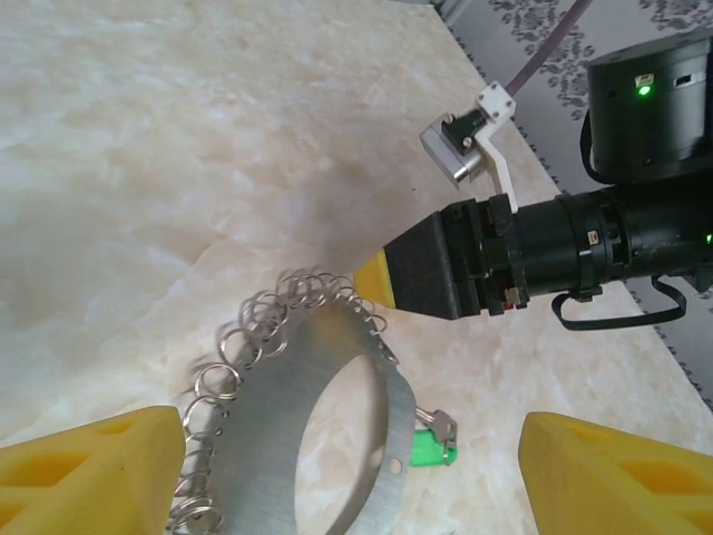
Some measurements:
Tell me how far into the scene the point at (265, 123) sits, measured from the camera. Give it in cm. 34.9
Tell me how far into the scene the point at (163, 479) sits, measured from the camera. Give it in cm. 8.6
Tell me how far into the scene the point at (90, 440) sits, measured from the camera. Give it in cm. 7.4
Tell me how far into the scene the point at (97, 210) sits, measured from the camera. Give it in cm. 24.8
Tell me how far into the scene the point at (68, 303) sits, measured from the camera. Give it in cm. 22.0
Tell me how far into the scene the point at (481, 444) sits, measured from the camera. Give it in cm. 32.1
